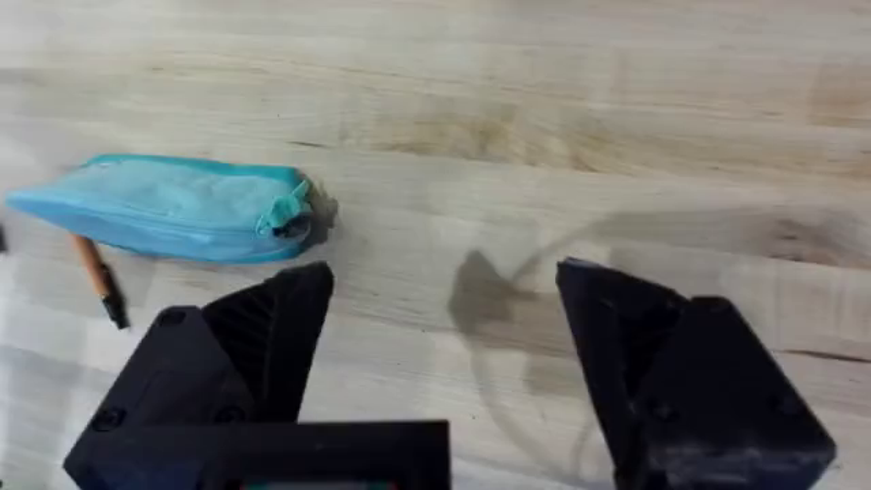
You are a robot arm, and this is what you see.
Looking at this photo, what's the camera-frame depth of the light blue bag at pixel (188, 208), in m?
0.348
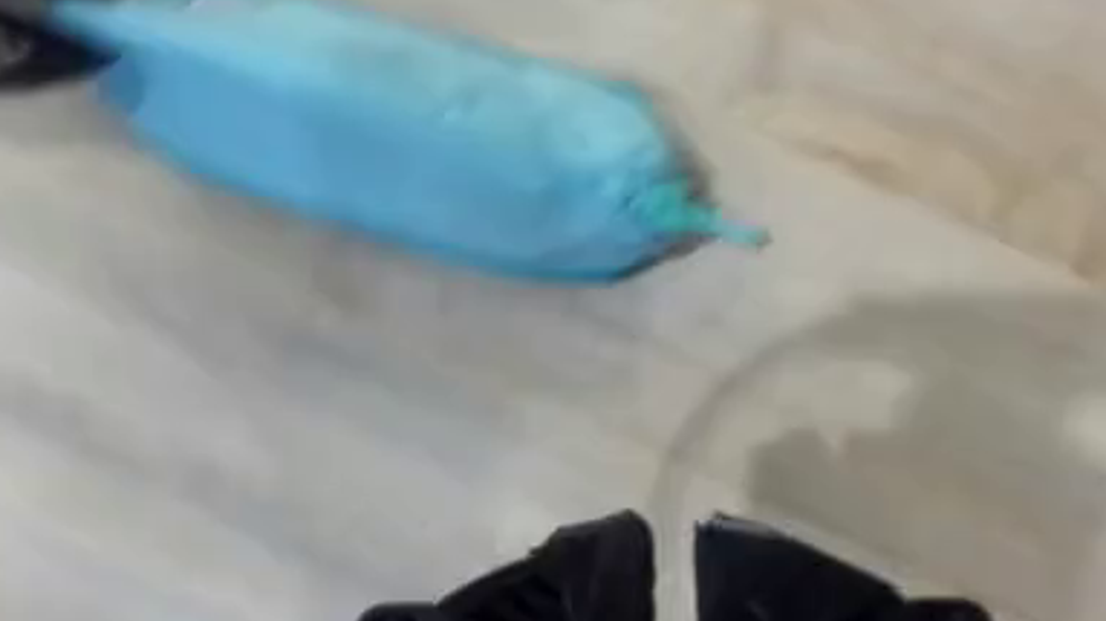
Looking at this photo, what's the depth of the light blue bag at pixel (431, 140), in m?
0.367
